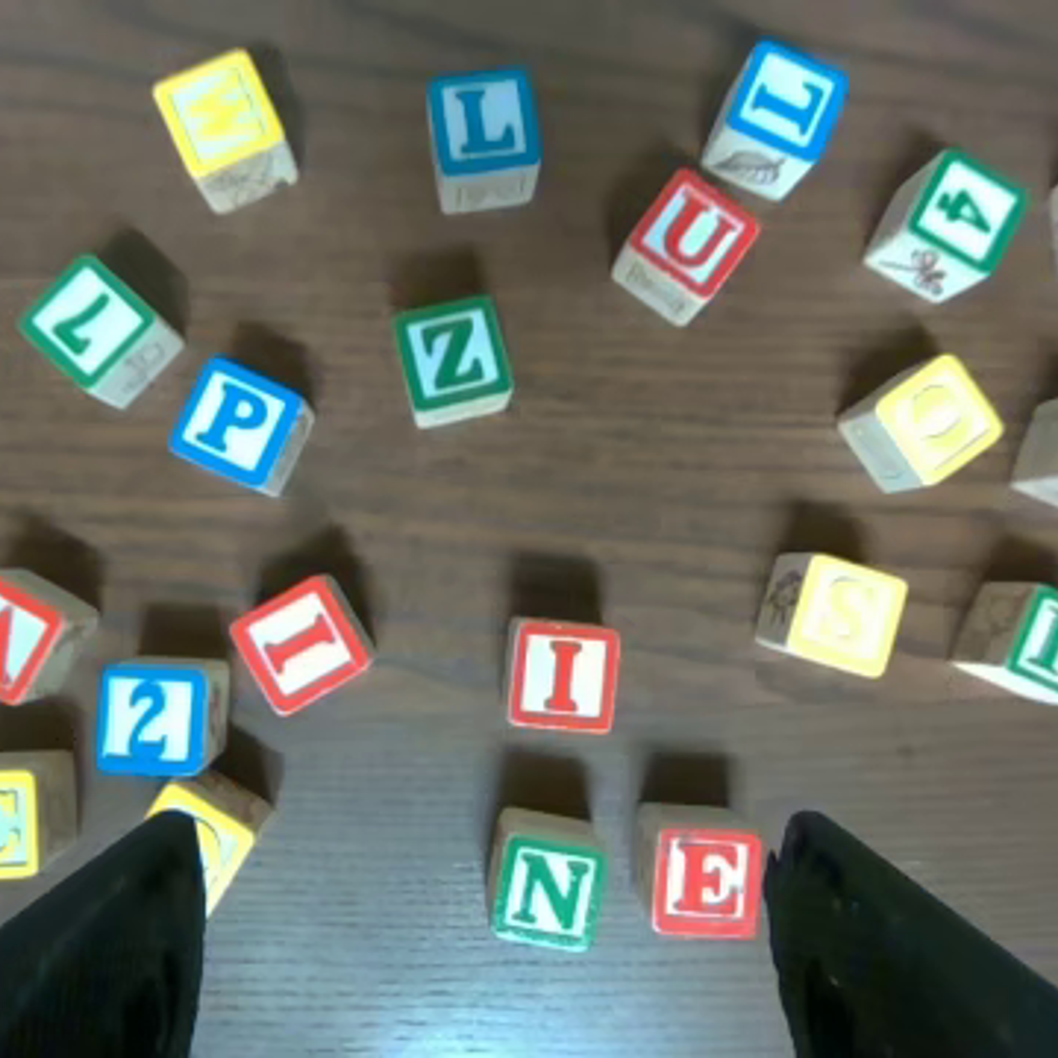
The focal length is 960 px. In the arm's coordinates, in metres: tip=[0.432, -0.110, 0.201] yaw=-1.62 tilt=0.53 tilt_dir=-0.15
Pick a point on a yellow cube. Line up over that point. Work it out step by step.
Yellow cube: at (836, 601)
Where the gripper would land: (435, 682)
Error right in the image ≈ 0.117 m
Error up in the image ≈ 0.028 m
Image right, in the arm's axes = (cos(yaw), sin(yaw)) = (cos(-1.62), sin(-1.62)) = (-0.049, -0.999)
Image up, in the arm's axes = (-sin(yaw), cos(yaw)) = (0.999, -0.049)
Move = error right × image right + error up × image up = 0.117 × (-0.049, -0.999) + 0.028 × (0.999, -0.049) = (0.022, -0.118) m
Goal = tip + move = (0.432, -0.110) + (0.022, -0.118) = (0.454, -0.228) m
Length of the move = √(0.022² + (-0.118)²) = 0.120 m
Lined up to begin with (within 0.02 m)? 0.120 ≥ 0.02, so no
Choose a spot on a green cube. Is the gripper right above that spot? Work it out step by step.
Green cube: at (451, 342)
Where the gripper would land: (435, 682)
Error right in the image ≈ 0.002 m
Error up in the image ≈ 0.101 m
Image right, in the arm's axes = (cos(yaw), sin(yaw)) = (cos(-1.62), sin(-1.62)) = (-0.049, -0.999)
Image up, in the arm's axes = (-sin(yaw), cos(yaw)) = (0.999, -0.049)
Move = error right × image right + error up × image up = 0.002 × (-0.049, -0.999) + 0.101 × (0.999, -0.049) = (0.101, -0.007) m
Goal = tip + move = (0.432, -0.110) + (0.101, -0.007) = (0.533, -0.117) m
Length of the move = √(0.101² + (-0.007)²) = 0.101 m
Lined up (within 0.02 m)? 0.101 ≥ 0.02, so no
